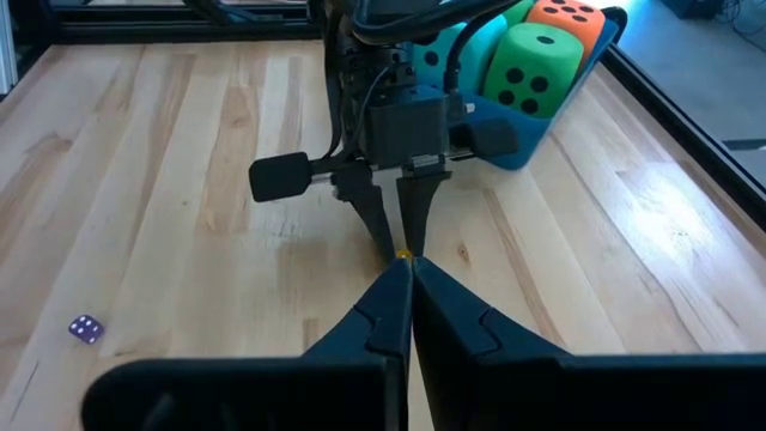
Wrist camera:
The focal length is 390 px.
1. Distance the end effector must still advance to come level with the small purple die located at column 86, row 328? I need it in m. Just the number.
0.111
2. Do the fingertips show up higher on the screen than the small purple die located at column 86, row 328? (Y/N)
Y.
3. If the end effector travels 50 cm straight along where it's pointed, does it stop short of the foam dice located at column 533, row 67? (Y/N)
N.
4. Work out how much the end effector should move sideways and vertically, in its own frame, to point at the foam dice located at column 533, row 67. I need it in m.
right: 0.135 and up: 0.056
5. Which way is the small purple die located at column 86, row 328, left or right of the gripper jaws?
left
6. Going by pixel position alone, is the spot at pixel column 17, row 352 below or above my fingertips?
Below.
